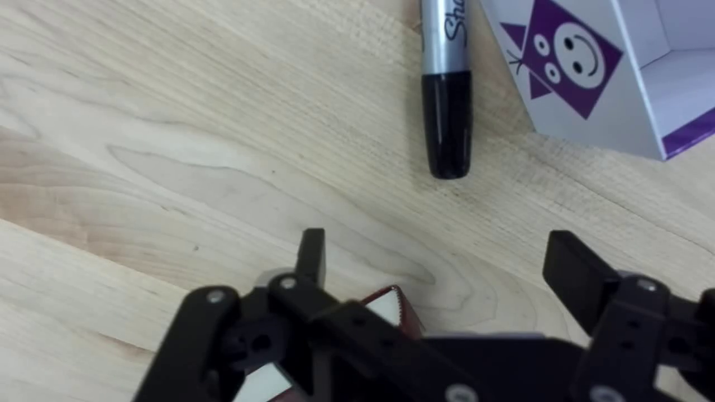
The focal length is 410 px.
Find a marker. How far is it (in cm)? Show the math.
Position in the image: (445, 51)
Edge pixels: (422, 89), (471, 88)
Size in the image = √((471 - 422)² + (89 - 88)²) = 49 px
Physical size ≈ 2.2 cm
Depth = focal length × physical size / size in the image = 410 × 2.2 / 49 = 18.4 cm
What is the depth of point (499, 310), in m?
0.245
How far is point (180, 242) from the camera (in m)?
0.206
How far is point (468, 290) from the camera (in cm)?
23.8
